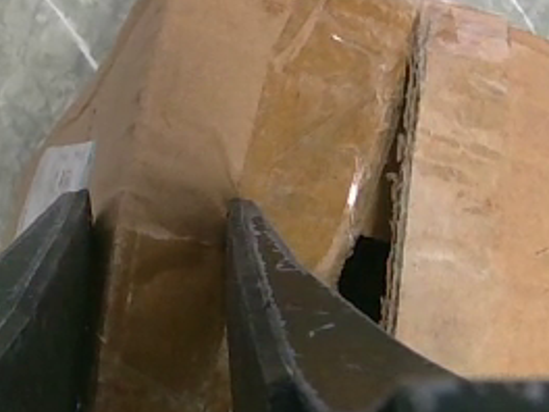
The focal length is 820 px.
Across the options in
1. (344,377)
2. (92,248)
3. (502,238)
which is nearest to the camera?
(344,377)

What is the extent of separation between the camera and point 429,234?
16.0cm

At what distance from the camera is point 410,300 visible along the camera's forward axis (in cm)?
15.7

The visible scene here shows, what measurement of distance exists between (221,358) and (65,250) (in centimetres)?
3.7

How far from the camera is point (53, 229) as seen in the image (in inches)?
4.79

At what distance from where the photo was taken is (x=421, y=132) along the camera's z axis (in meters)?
0.162

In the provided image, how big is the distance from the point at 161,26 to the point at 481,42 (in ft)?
0.228

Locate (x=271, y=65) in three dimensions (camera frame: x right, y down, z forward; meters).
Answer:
(-0.001, -0.026, 0.151)

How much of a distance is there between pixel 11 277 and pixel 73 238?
2.1cm

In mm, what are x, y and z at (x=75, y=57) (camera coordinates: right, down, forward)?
(-89, -67, 355)

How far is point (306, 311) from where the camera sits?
94 mm

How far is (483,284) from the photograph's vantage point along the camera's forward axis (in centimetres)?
16.5

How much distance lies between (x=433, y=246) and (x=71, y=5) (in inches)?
9.85

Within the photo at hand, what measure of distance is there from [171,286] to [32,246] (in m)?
0.030

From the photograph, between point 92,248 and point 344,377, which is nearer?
point 344,377

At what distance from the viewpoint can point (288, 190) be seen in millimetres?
150

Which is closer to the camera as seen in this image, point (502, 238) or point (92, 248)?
point (92, 248)

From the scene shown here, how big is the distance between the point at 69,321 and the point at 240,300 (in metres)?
0.027

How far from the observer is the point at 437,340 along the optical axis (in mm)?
159

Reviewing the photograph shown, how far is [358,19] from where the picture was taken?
159mm

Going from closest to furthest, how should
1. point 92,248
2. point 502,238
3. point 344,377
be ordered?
1. point 344,377
2. point 92,248
3. point 502,238

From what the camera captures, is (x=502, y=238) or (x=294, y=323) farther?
(x=502, y=238)

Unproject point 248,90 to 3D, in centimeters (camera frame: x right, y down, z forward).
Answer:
(-0.5, -2.1, 14.9)
